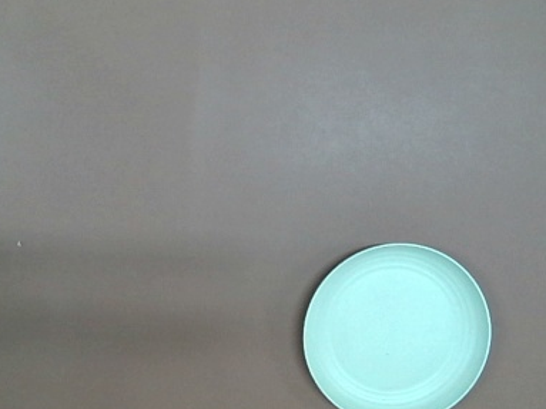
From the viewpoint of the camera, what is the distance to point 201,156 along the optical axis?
0.657 meters

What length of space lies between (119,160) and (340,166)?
0.262 metres

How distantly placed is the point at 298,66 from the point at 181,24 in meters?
0.143

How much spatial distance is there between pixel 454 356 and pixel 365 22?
410mm

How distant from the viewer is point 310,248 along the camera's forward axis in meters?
0.663

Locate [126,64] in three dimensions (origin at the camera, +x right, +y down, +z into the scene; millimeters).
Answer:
(-171, -162, 651)

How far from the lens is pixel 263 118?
2.147 ft

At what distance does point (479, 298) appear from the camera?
2.121 feet

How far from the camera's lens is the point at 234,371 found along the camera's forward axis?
2.204ft

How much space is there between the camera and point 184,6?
0.647 m

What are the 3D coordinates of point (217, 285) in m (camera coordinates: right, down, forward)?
(-0.068, 0.099, 0.666)

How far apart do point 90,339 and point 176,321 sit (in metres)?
0.110

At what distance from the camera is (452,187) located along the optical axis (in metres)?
0.658

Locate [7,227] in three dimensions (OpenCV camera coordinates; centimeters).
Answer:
(-32.2, 2.8, 66.3)

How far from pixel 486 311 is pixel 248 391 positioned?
303mm

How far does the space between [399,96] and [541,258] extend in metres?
0.259

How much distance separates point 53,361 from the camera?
0.672 meters

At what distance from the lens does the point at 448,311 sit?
66.0 centimetres
